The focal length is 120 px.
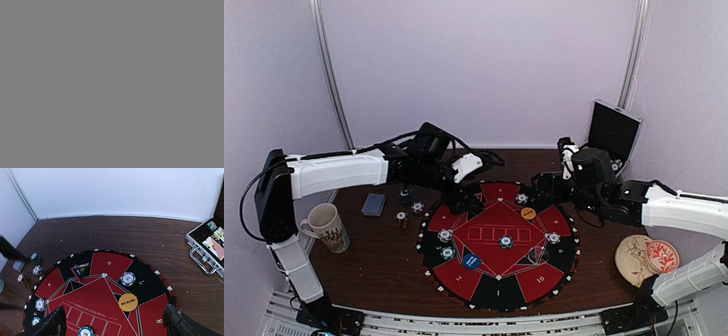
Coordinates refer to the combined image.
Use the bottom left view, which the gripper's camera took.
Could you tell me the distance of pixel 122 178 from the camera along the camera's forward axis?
16.26 inches

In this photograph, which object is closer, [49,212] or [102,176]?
[102,176]

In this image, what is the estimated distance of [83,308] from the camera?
0.290 m

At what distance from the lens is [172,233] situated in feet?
1.329

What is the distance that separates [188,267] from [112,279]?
0.232 m

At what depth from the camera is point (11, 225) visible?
543mm

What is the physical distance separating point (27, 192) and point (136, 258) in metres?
0.767

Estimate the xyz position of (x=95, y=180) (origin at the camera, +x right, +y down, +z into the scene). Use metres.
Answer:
(-0.077, -0.304, 0.444)

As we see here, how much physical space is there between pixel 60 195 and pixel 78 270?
0.435m

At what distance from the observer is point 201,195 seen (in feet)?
1.153

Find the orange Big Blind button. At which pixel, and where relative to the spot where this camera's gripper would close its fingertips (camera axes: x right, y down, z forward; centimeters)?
[128,301], offset (3.6, 7.4, 18.8)

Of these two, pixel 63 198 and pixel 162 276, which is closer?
pixel 162 276

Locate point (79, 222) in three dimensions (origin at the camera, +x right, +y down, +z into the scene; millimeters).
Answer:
(-167, -137, 550)

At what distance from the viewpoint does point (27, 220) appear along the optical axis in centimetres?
66.4

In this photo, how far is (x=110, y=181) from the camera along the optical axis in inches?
17.06

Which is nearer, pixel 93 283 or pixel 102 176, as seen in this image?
pixel 93 283

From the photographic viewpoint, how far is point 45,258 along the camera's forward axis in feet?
1.443

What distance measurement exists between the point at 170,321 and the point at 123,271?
263 mm
